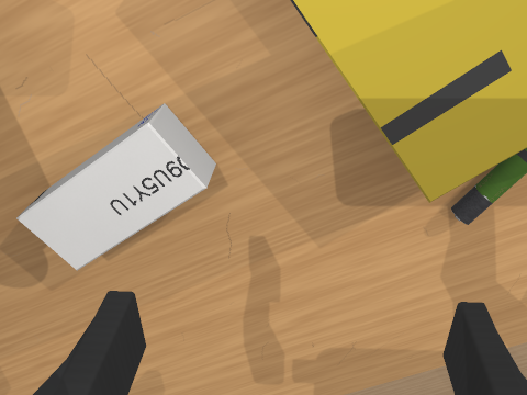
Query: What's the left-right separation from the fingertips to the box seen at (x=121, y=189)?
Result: Left by 2.7 inches.
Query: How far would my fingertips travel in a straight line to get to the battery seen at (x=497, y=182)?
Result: 4.7 inches.
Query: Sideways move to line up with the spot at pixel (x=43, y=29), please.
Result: Left by 3.8 inches.
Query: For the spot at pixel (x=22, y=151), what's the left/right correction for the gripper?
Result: Left by 4.7 inches.
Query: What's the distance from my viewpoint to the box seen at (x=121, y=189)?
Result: 7.0 inches.
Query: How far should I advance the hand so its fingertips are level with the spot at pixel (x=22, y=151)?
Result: 3.8 inches.
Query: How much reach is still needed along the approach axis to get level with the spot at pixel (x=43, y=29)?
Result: 3.9 inches.
